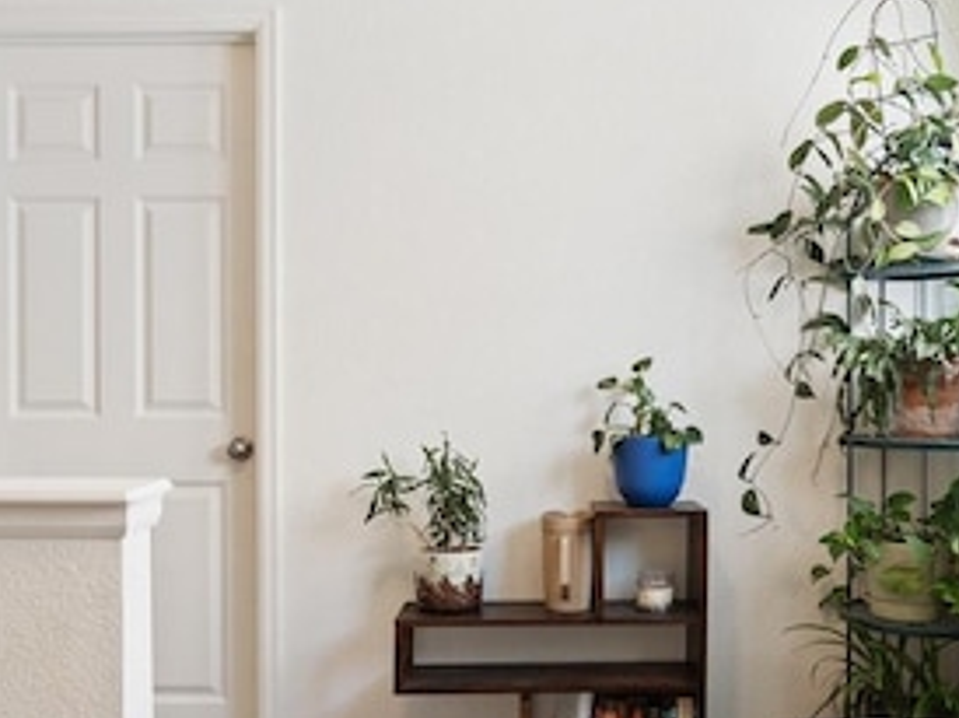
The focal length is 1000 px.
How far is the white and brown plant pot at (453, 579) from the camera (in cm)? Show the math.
Edge pixels: (414, 579), (483, 579)
True size ≈ 17.4 cm
Apparent size = 483 − 414 = 69 px
Depth = focal length × true size / apparent size = 1000 × 17.4 / 69 = 252.2 cm
